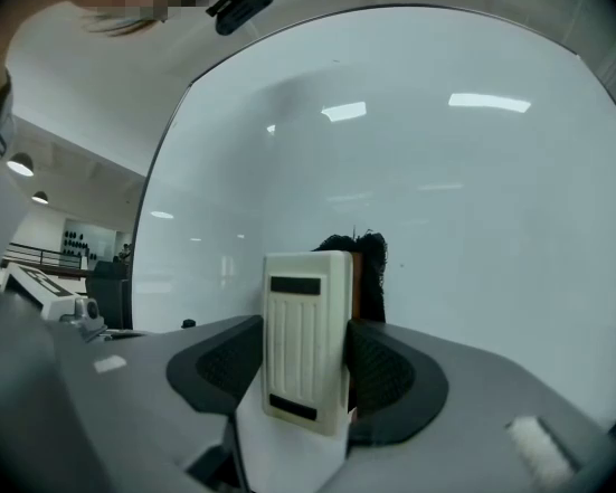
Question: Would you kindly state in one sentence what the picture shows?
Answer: The picture shows a gripper holding a pale, eraser-like block in front of a glossy white board with a black mark on it.

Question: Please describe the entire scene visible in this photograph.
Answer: A gripper with dark pads holds a pale, ridged block against a large, glossy white board that bears a patch of black marking. Ceiling lights are reflected in the board's surface. To the left, part of a room is visible, with hanging lamps and a railing in the background.

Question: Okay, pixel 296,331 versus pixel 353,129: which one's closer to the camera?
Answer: pixel 296,331

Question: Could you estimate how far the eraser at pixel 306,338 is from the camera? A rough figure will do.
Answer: The depth is 8 cm.

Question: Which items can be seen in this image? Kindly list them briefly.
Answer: Gripper, pale ridged block, white board, black marking, hanging lamps, railing

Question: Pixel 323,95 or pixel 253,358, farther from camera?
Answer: Pixel 323,95 is further.

